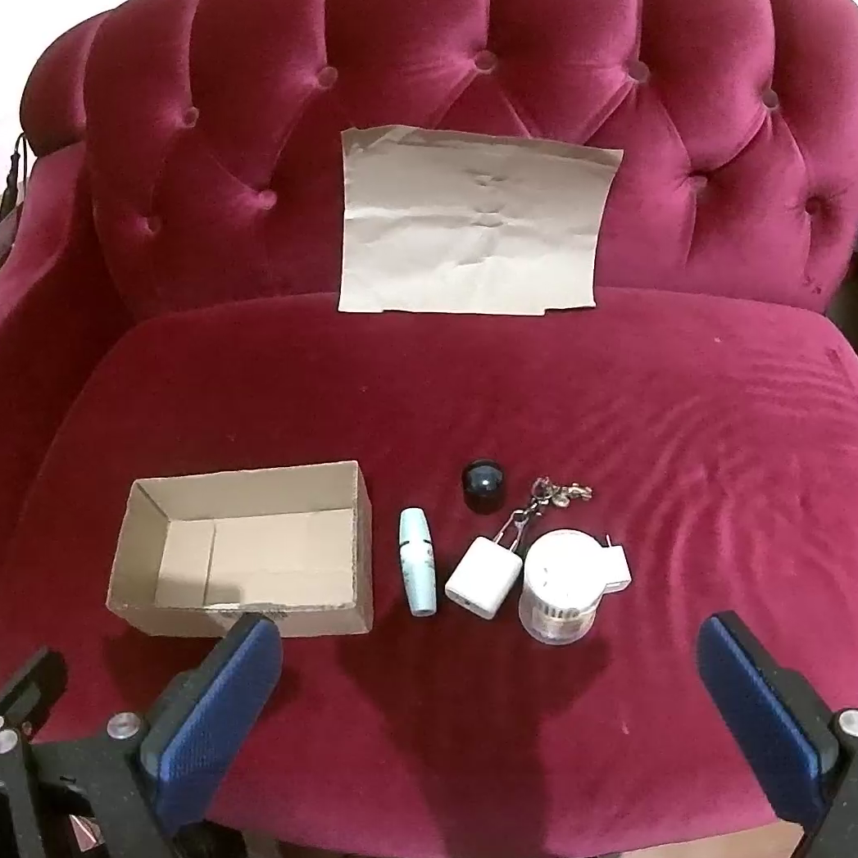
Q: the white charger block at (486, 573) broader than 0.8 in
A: Yes
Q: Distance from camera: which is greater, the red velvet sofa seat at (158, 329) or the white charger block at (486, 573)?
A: The red velvet sofa seat
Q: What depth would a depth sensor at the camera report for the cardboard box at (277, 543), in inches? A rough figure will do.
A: Around 16 in
